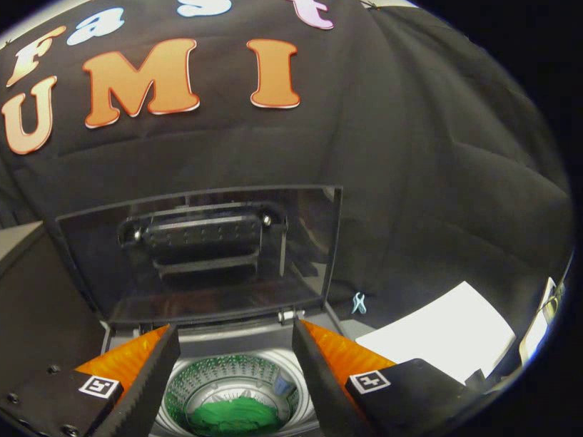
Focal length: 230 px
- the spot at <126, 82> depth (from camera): 18.3 in
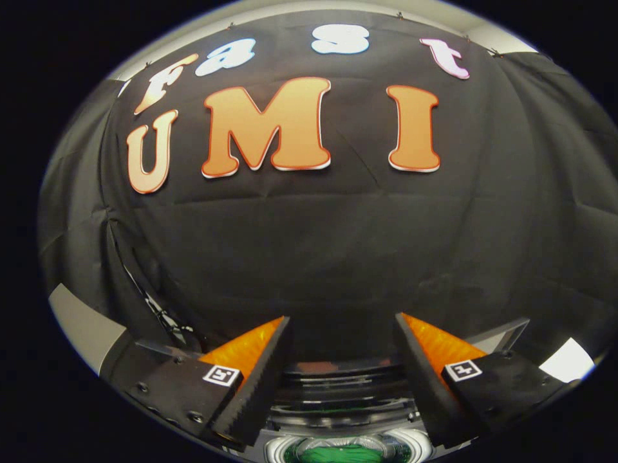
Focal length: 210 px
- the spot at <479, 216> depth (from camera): 21.4 in
